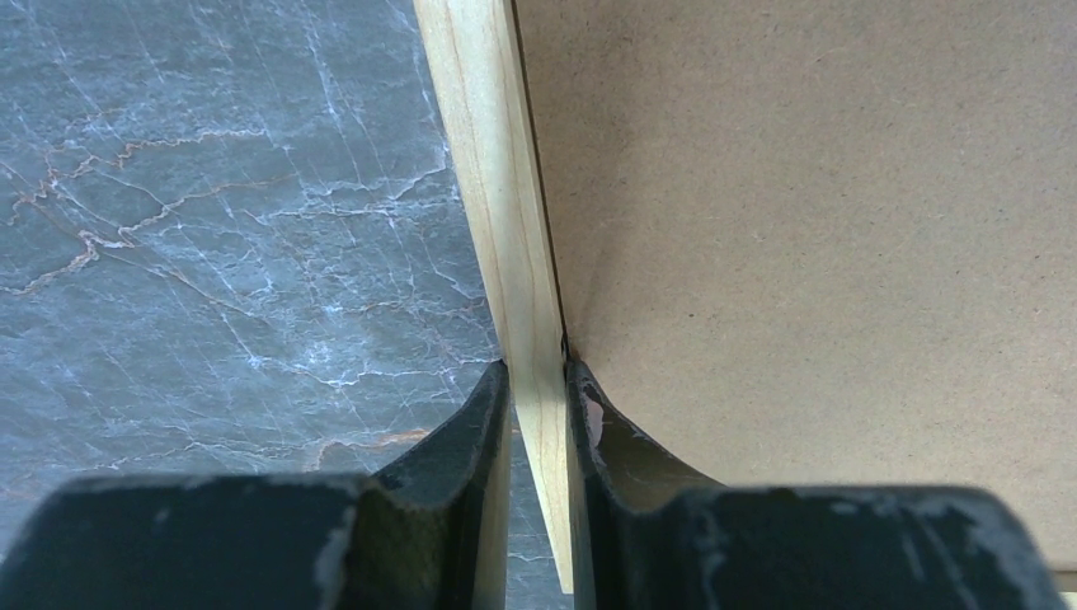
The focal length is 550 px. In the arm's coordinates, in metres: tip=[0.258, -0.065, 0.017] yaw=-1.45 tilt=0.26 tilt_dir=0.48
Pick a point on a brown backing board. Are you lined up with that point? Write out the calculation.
Brown backing board: at (809, 153)
Where the gripper would land: (541, 364)
Error right in the picture ≈ 0.058 m
Error up in the picture ≈ 0.060 m
Picture right, in the arm's axes = (cos(yaw), sin(yaw)) = (cos(-1.45), sin(-1.45)) = (0.121, -0.993)
Picture up, in the arm's axes = (-sin(yaw), cos(yaw)) = (0.993, 0.121)
Move = error right × picture right + error up × picture up = 0.058 × (0.121, -0.993) + 0.060 × (0.993, 0.121) = (0.067, -0.050) m
Target = tip + move = (0.258, -0.065) + (0.067, -0.050) = (0.325, -0.115) m
Length of the move = √(0.067² + (-0.050)²) = 0.084 m
Lined up (within 0.02 m)? 0.084 ≥ 0.02, so no
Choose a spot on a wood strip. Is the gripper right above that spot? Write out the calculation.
Wood strip: at (469, 28)
Where the gripper would land: (541, 364)
Error right in the picture ≈ -0.012 m
Error up in the picture ≈ 0.085 m
Picture right, in the arm's axes = (cos(yaw), sin(yaw)) = (cos(-1.45), sin(-1.45)) = (0.121, -0.993)
Picture up, in the arm's axes = (-sin(yaw), cos(yaw)) = (0.993, 0.121)
Move = error right × picture right + error up × picture up = -0.012 × (0.121, -0.993) + 0.085 × (0.993, 0.121) = (0.083, 0.022) m
Target = tip + move = (0.258, -0.065) + (0.083, 0.022) = (0.341, -0.043) m
Length of the move = √(0.083² + 0.022²) = 0.086 m
Lined up (within 0.02 m)? 0.086 ≥ 0.02, so no
